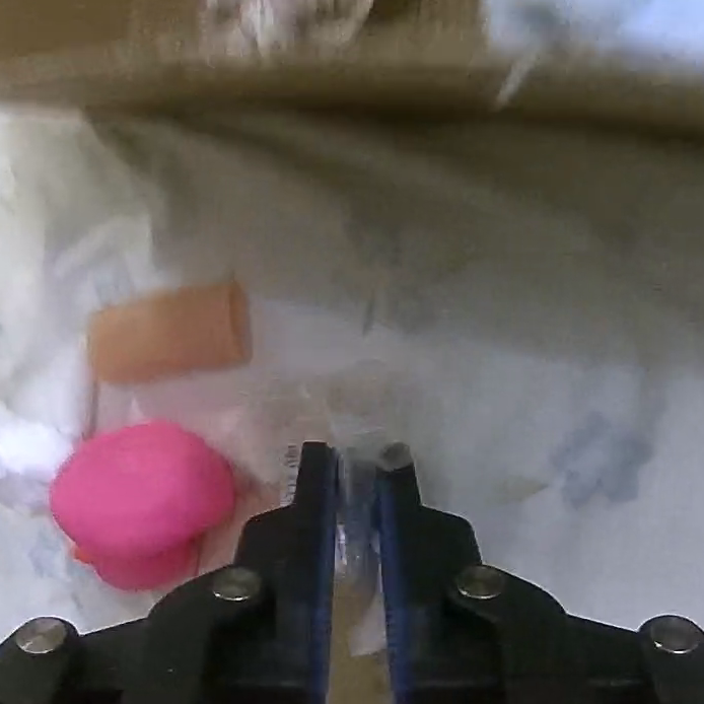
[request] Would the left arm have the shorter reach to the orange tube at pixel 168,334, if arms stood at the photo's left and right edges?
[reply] Yes
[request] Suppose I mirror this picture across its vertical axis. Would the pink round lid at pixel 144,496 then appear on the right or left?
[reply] Right
